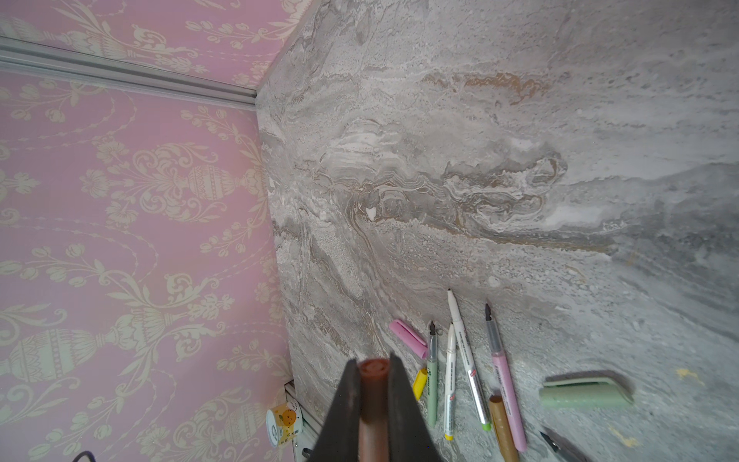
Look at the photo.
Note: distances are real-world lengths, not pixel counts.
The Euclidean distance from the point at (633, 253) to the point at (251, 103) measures 786 mm.
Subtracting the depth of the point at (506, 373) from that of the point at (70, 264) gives 240 mm.
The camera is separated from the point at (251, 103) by 692 mm.
